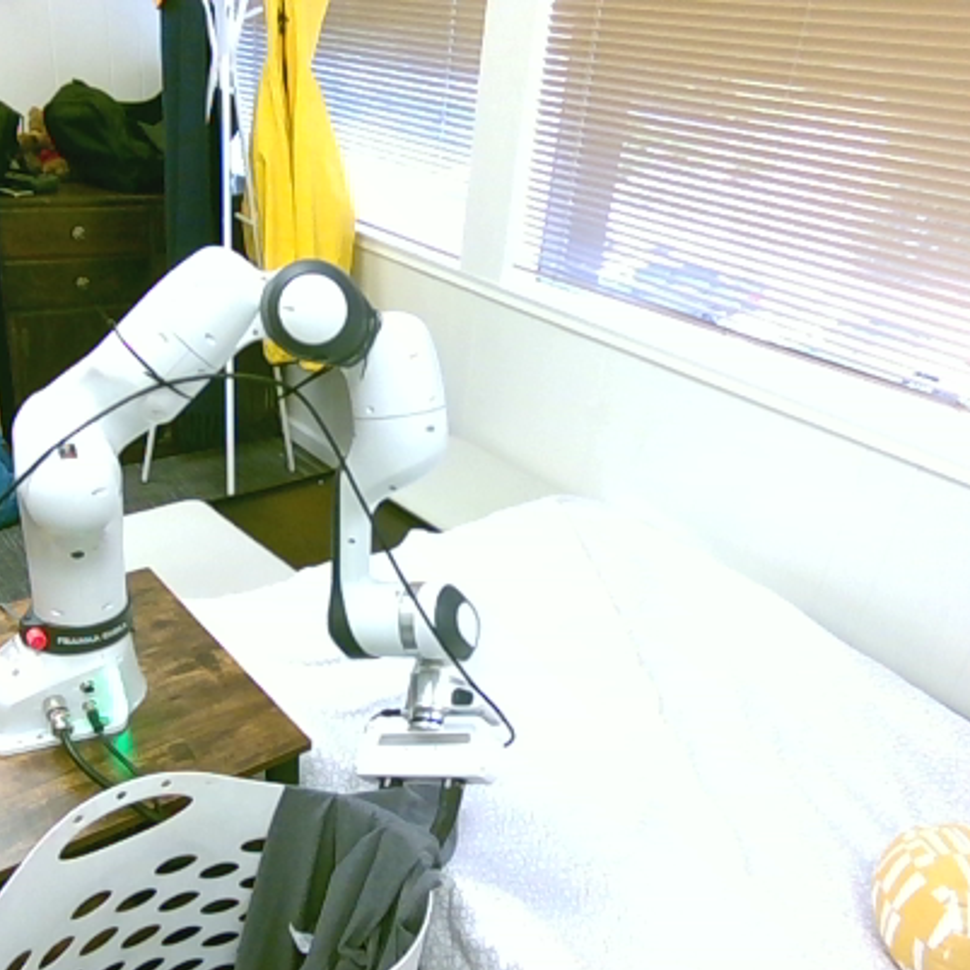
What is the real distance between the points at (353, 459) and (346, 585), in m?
0.160
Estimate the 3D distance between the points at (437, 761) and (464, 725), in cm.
5.4
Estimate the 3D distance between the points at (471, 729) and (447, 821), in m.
0.111
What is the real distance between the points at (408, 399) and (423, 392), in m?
0.020
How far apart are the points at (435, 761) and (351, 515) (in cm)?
31.3
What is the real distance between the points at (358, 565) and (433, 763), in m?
0.257
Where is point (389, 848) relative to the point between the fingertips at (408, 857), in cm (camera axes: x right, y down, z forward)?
-2.3, -0.4, 2.8
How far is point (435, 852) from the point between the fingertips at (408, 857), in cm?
4.3
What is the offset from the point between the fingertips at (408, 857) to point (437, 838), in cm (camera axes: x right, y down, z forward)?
3.3, -2.9, -2.3
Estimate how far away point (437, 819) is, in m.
1.115
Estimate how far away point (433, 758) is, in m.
1.153
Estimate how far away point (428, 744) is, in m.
1.169
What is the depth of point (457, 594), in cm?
115.0
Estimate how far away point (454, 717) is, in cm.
115.2
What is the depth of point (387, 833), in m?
1.152
